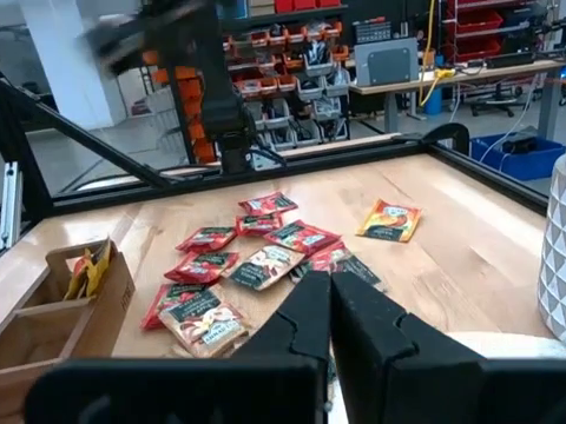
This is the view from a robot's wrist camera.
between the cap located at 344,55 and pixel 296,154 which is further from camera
Cap not visible

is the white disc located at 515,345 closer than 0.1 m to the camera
No

